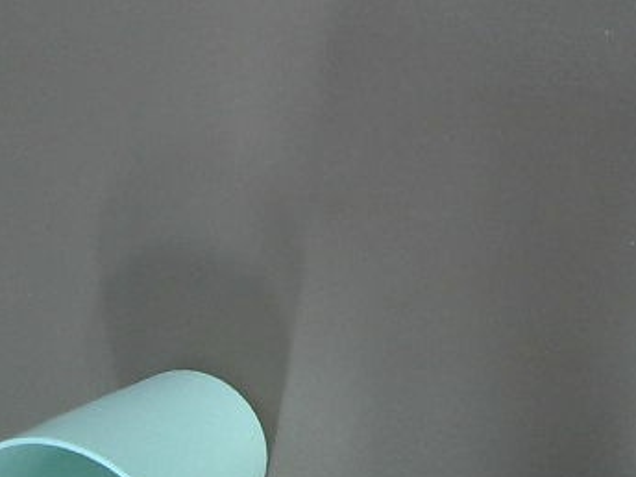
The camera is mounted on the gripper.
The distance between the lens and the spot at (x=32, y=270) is 32.5 cm.
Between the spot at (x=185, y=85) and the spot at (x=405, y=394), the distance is 12.8 cm.
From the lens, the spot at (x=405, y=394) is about 28.8 cm away.
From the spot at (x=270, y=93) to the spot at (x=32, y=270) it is 11.6 cm.
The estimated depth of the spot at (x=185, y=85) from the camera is 29.2 cm.
